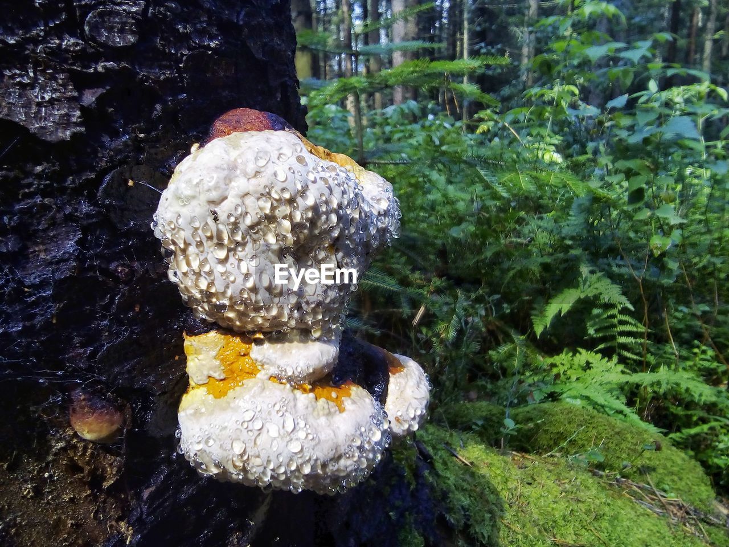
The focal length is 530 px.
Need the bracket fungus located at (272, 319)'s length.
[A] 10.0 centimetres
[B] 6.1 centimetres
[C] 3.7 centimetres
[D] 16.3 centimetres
[D] 16.3 centimetres
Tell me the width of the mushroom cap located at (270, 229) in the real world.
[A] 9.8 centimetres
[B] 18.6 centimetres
[A] 9.8 centimetres
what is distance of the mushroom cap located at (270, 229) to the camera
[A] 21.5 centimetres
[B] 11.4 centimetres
[A] 21.5 centimetres
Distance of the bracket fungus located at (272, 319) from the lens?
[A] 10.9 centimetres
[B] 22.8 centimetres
[B] 22.8 centimetres
